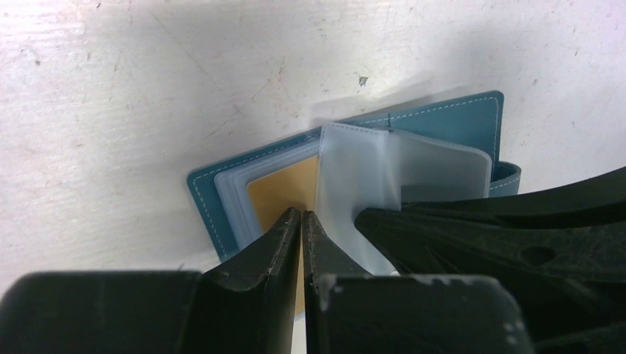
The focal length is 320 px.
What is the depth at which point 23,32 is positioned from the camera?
0.330 ft

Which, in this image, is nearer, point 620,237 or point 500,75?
point 620,237

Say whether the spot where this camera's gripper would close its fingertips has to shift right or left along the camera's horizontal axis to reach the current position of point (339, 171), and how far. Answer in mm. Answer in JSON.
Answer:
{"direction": "right", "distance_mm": 18}

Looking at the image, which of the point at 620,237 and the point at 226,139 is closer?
the point at 620,237

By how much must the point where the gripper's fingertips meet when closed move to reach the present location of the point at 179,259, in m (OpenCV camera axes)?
(-0.058, 0.021, 0.004)

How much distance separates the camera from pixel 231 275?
0.07m

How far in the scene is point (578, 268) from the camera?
9.1 cm

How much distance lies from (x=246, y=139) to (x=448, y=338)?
12.7cm

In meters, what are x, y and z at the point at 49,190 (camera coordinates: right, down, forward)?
(-0.100, 0.004, 0.120)

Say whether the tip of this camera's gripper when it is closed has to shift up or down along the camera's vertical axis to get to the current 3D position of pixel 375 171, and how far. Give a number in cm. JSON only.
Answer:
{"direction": "up", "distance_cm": 2.1}

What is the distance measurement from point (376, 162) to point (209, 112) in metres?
0.08

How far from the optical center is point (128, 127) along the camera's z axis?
123 millimetres

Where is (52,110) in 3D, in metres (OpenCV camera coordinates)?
(-0.091, -0.025, 0.111)

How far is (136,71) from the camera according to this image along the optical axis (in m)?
0.12

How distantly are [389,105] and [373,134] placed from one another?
3.4 cm

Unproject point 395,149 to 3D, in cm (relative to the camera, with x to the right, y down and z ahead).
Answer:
(3.8, -1.4, 14.5)

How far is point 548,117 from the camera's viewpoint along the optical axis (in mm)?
226

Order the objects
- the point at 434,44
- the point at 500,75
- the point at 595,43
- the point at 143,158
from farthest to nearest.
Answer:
the point at 595,43
the point at 500,75
the point at 434,44
the point at 143,158

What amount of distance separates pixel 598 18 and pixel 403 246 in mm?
209

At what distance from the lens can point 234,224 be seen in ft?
0.49

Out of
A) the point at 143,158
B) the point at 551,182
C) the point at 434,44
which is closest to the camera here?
the point at 143,158

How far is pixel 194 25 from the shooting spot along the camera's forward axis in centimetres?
11.8

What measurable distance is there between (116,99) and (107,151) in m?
0.02

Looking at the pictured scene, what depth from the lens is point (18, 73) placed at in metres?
0.10

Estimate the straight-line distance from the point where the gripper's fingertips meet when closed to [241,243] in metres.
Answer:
0.03

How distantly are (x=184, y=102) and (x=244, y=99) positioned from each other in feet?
0.08
